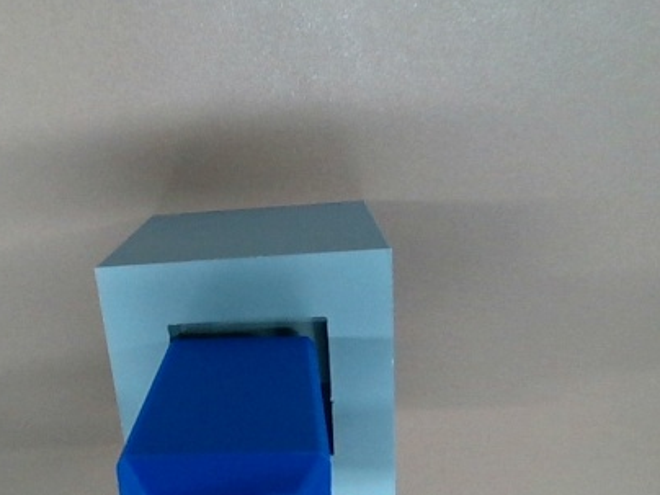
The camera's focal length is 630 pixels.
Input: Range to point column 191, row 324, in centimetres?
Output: I'd estimate 19.6 centimetres.
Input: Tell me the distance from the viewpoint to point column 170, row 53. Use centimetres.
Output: The camera is 24.7 centimetres from point column 170, row 53.
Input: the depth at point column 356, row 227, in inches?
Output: Its depth is about 8.6 inches.
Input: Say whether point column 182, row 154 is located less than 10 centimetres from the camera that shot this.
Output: nope
